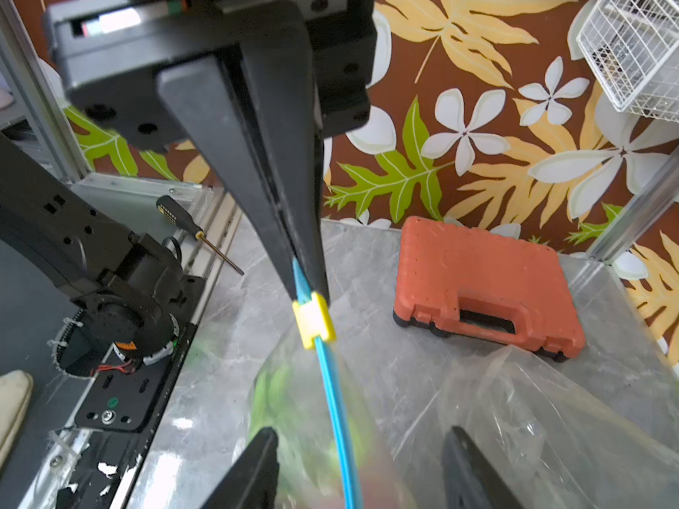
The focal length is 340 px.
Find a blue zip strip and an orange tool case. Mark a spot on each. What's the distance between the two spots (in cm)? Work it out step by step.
Blue zip strip: at (302, 293), depth ≈ 10.6 cm
Orange tool case: at (483, 285), depth ≈ 50.7 cm
Offset across the image ≈ 20.7 cm
Depth offset = 50.7 − 10.6 = 40.1 cm
Distance = √(offset across the image² + depth offset²) = √(20.7² + 40.1²) = 45.1 cm
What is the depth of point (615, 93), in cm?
35.8
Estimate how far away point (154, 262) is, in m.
0.35
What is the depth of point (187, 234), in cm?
55.9
